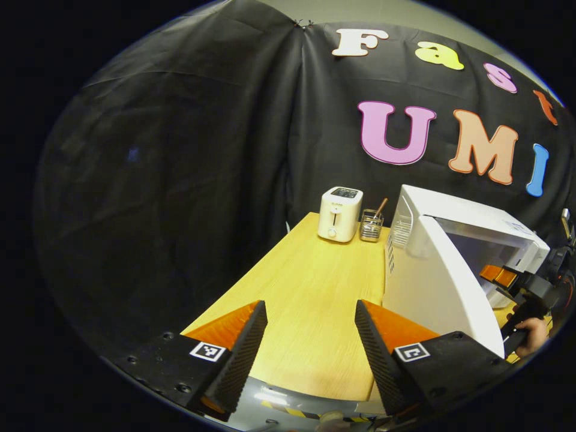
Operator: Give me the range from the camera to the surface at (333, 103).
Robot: 680 millimeters
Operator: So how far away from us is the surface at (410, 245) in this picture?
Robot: 287 millimeters
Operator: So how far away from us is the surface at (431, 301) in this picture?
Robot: 148 millimeters
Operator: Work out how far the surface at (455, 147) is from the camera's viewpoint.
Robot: 467 millimeters
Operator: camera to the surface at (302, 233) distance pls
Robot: 670 millimeters
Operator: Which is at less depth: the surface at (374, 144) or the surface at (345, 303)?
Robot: the surface at (345, 303)
